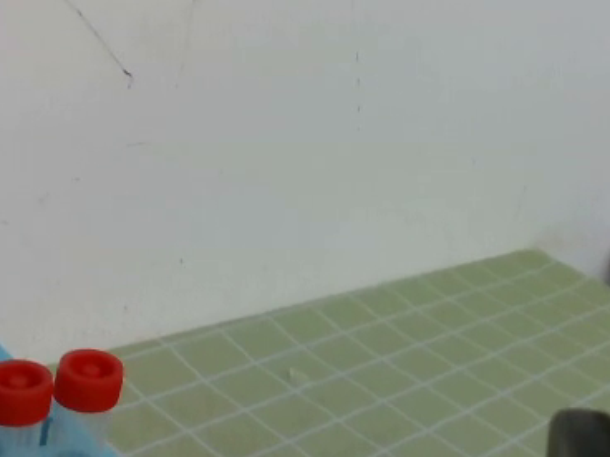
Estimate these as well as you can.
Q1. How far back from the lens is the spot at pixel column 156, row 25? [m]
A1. It's 0.595 m away.

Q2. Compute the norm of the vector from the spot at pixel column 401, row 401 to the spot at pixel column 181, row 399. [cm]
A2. approx 15.5 cm

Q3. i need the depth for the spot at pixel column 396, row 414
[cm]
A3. I'd estimate 67.4 cm.

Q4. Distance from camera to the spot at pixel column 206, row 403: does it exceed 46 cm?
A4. yes

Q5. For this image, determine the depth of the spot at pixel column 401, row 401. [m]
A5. The depth is 0.692 m.

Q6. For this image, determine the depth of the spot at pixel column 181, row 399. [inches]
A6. It's roughly 25.0 in from the lens.

